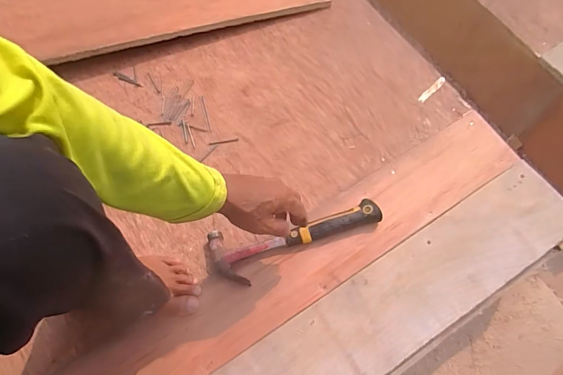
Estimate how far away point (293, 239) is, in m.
0.618
